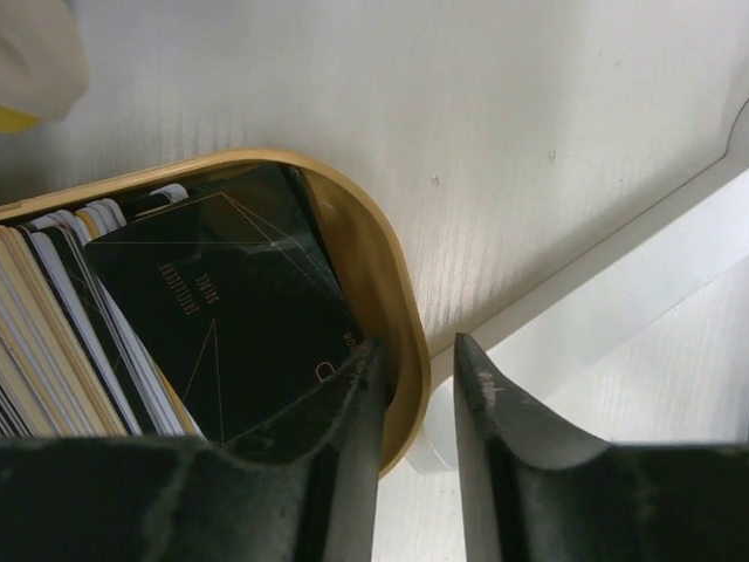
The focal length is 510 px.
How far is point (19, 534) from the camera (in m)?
0.030
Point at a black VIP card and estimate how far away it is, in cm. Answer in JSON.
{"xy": [214, 274], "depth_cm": 13.8}
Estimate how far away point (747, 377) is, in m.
0.217
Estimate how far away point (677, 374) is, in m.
0.209
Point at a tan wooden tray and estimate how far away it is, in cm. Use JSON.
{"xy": [359, 237], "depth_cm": 14.5}
